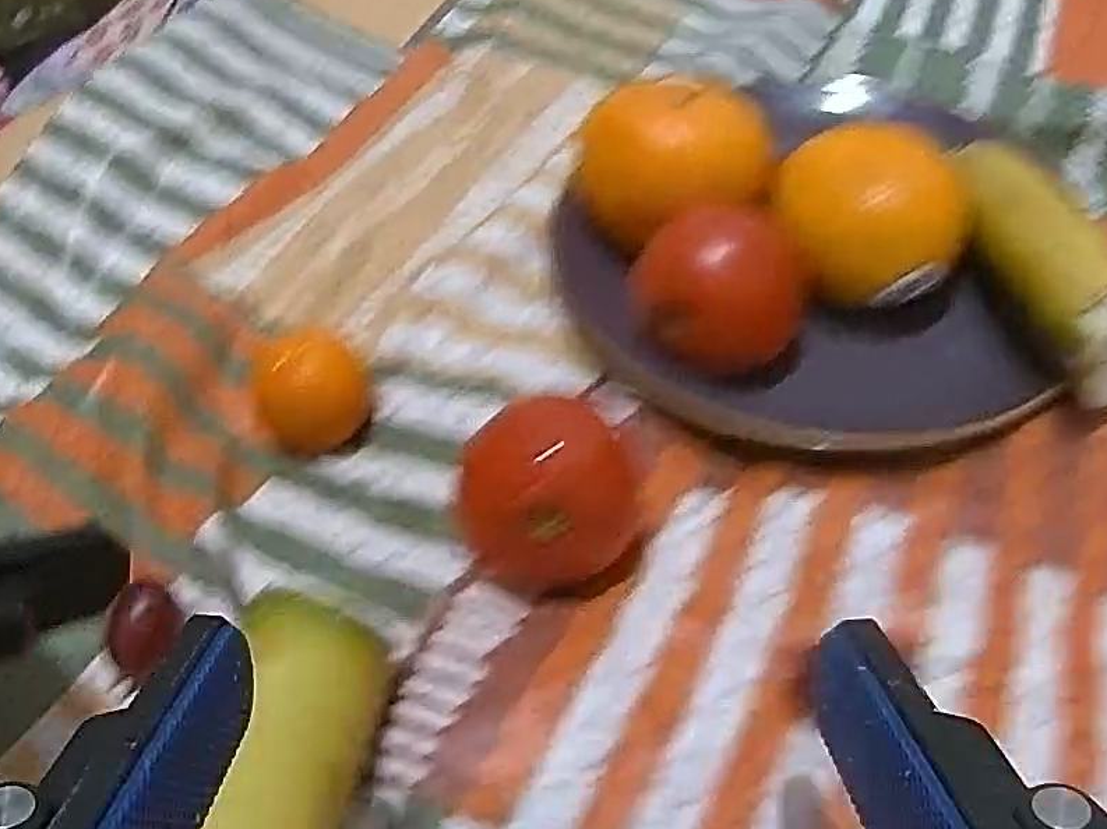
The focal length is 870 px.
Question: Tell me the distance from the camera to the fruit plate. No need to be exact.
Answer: Around 23cm

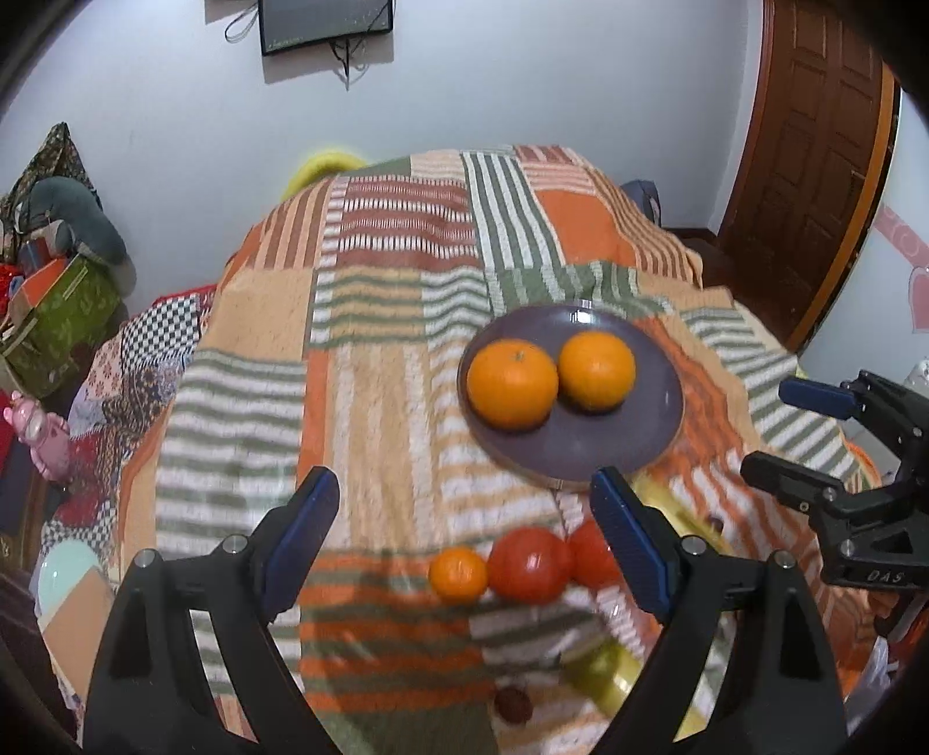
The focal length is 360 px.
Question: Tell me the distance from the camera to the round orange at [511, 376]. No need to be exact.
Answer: Around 25cm

